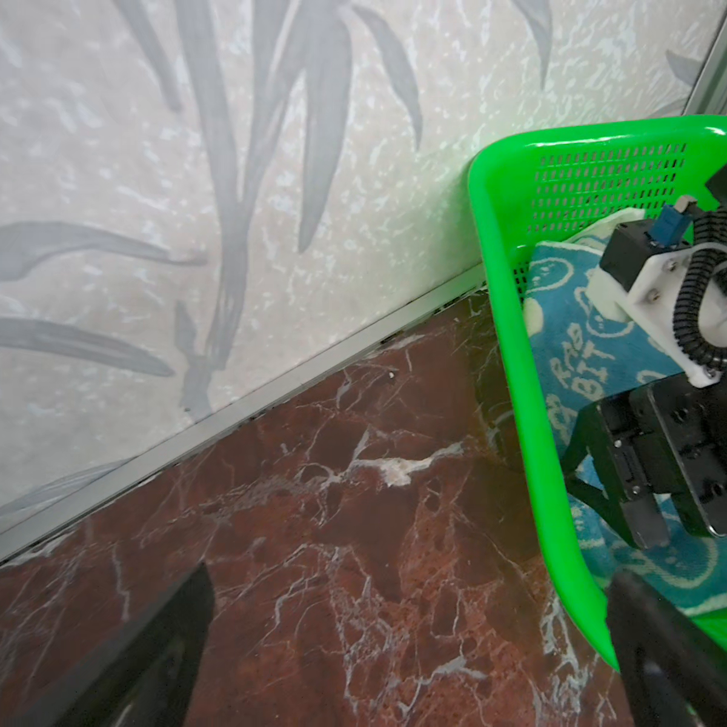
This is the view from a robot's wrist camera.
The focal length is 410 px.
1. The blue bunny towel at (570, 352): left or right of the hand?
Right.
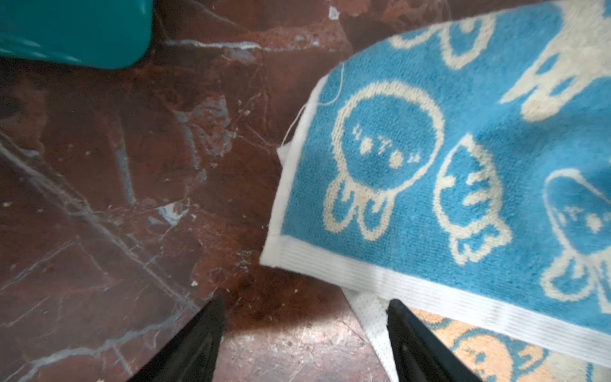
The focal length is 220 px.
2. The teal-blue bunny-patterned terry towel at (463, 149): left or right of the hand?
Right.
